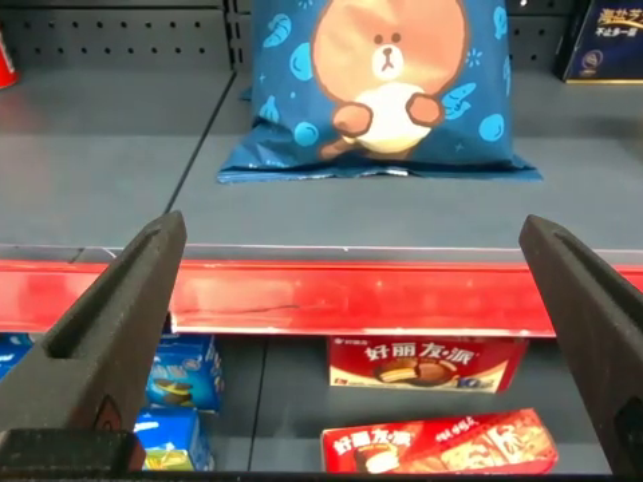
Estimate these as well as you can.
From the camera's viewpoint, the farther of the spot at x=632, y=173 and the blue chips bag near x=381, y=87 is the spot at x=632, y=173.
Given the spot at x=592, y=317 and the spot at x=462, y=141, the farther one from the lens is the spot at x=462, y=141.
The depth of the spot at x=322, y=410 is 60.2 cm.
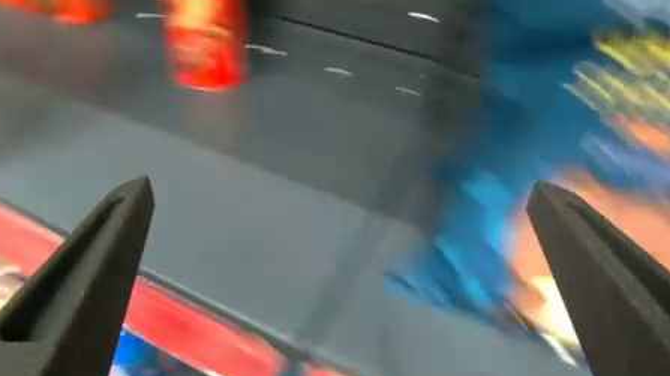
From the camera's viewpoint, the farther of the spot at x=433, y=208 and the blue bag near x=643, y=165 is the spot at x=433, y=208.
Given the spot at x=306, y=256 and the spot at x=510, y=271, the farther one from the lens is the spot at x=306, y=256.
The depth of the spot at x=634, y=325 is 8.4 cm.
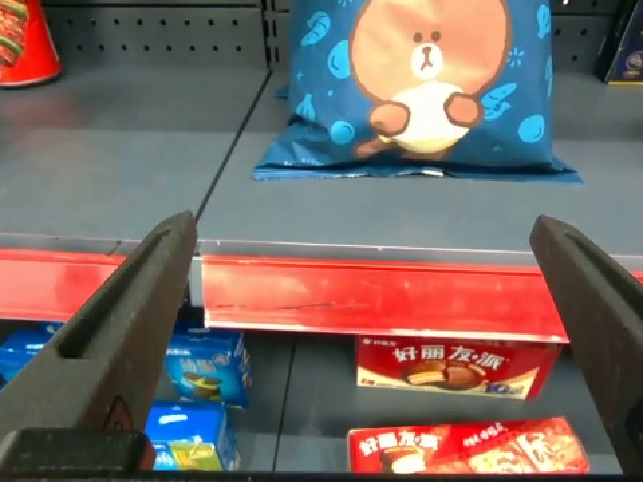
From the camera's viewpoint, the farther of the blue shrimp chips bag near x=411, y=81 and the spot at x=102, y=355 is the blue shrimp chips bag near x=411, y=81.
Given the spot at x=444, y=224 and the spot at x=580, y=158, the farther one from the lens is the spot at x=580, y=158.
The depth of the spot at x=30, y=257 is 24.7 cm.
